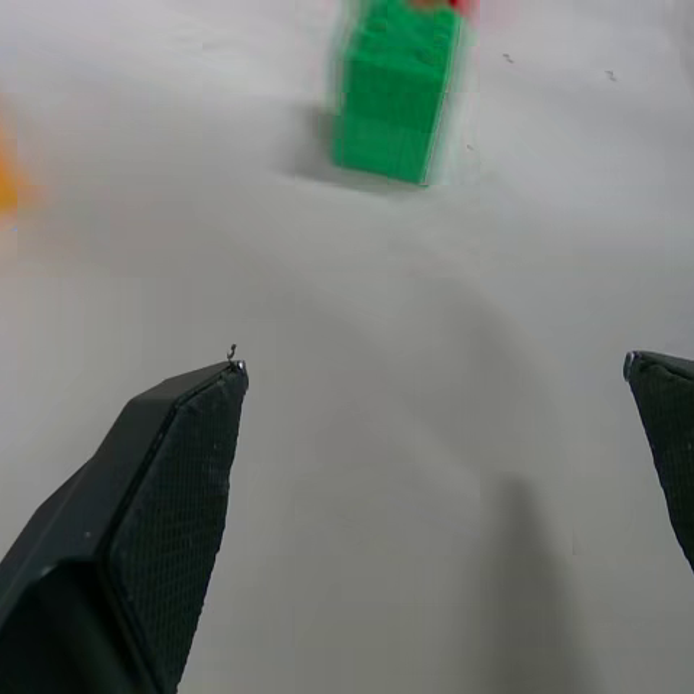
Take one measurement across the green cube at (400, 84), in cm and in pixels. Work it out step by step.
True size ~ 3.3 cm
Edge pixels: (339, 72), (446, 94)
Size in the image = sqrt((446 - 339)**2 + (94 - 72)**2) = 109 px
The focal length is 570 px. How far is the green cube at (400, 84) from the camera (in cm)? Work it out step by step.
Distance from the camera = focal length * true size / size in the image = 570 * 3.3 / 109 = 17.3 cm
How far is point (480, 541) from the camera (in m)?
0.124
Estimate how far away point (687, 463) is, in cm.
8.3
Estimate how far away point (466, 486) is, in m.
0.131
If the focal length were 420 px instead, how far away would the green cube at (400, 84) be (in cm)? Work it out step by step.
Distance from the camera = focal length * true size / size in the image = 420 * 3.3 / 109 = 12.7 cm
